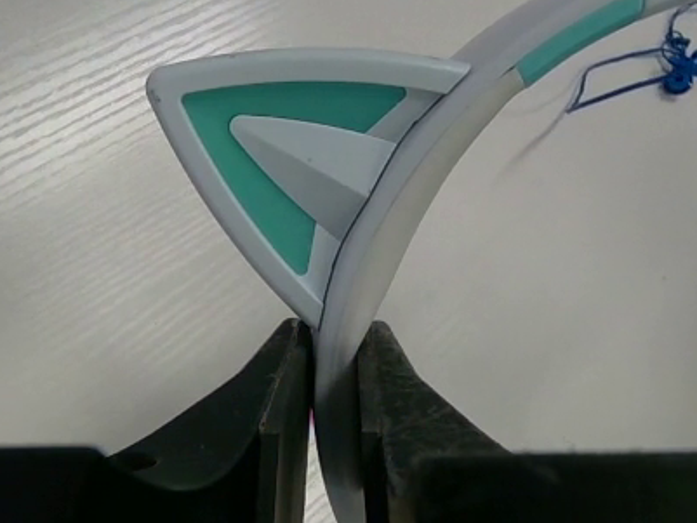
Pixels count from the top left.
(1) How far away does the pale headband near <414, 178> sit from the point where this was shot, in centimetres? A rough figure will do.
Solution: 11 centimeters.
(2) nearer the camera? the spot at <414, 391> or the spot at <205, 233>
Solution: The spot at <414, 391>.
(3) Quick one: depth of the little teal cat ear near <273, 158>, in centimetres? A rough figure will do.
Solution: 11 centimeters.
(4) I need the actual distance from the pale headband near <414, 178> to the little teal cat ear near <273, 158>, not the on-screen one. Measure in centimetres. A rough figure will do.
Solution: 2 centimeters.
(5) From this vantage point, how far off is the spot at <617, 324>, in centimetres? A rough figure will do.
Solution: 38 centimeters.
